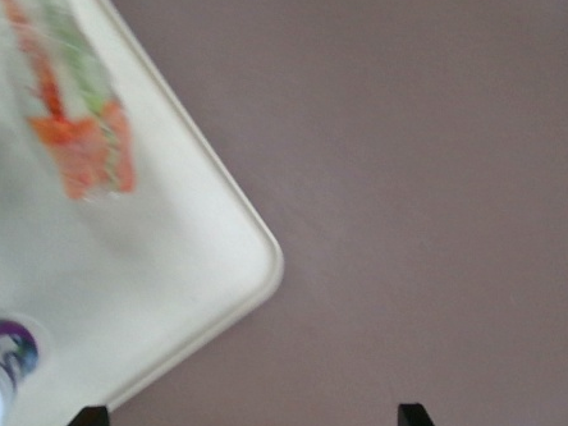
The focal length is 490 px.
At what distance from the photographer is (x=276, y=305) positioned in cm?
39.4

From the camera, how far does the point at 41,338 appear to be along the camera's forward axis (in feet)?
1.177

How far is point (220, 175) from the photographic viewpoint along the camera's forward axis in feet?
1.230

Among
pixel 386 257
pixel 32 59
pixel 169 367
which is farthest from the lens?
pixel 386 257

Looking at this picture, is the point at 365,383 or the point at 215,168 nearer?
the point at 215,168

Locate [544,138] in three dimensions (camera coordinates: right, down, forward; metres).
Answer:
(0.226, -0.064, 0.428)

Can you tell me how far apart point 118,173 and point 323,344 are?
211mm

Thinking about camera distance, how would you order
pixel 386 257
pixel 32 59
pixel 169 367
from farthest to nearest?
1. pixel 386 257
2. pixel 169 367
3. pixel 32 59

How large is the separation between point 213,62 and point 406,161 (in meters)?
0.170

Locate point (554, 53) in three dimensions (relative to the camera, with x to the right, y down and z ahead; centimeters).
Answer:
(23.0, -13.6, 42.2)

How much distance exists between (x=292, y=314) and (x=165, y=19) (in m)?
0.241

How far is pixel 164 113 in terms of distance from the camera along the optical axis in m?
0.363

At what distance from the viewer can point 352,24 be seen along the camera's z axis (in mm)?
385

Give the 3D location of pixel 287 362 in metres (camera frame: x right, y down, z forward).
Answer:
(0.003, 0.124, 0.400)

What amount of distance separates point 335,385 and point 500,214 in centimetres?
20.6

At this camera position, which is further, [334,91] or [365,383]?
[365,383]

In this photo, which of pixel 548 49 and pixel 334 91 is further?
pixel 548 49

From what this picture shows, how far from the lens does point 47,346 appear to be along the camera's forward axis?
1.182 ft

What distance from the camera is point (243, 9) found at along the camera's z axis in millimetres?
368

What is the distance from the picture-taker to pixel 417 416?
0.124 m

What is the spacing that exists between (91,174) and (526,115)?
35.6 cm

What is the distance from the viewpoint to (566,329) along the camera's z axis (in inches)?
17.82

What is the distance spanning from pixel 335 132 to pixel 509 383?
0.933 ft
